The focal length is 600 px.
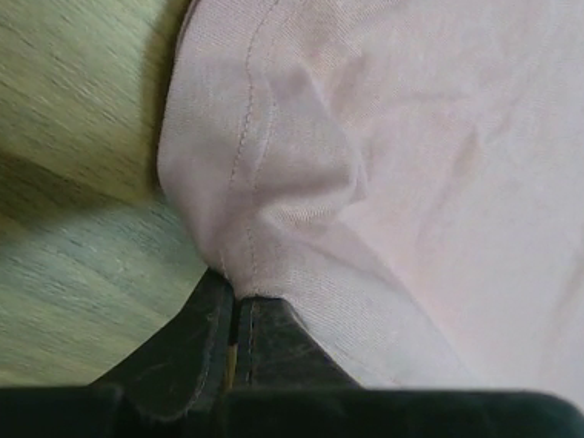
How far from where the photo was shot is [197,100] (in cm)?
14.6

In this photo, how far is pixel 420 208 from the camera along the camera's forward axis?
0.226m

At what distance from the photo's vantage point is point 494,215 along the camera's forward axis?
263 mm

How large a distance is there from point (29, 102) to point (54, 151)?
0.013 m

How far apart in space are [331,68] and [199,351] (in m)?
0.104

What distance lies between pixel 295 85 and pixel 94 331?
0.284 ft

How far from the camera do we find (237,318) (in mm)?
108

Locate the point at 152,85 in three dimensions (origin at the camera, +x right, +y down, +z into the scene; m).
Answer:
(-0.033, -0.032, 0.141)

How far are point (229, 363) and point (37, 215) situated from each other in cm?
7.4

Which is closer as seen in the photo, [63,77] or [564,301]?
[63,77]

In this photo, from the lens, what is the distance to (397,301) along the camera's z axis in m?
0.226

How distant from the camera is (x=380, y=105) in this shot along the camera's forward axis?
18.9 cm

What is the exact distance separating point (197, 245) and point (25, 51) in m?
0.063

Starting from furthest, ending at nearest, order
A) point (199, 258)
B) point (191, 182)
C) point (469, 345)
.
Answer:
1. point (469, 345)
2. point (199, 258)
3. point (191, 182)

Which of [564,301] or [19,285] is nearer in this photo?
[19,285]

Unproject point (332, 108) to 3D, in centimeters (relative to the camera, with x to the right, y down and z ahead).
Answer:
(1.2, -3.2, 17.6)

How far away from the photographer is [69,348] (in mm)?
160

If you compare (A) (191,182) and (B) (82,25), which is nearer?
(B) (82,25)

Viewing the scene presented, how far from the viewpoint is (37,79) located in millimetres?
124

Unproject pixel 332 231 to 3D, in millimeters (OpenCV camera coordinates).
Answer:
(13, 4, 191)

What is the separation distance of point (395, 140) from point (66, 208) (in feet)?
0.357

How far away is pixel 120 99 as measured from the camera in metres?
0.137

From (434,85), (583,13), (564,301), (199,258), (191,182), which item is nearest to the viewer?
(191,182)
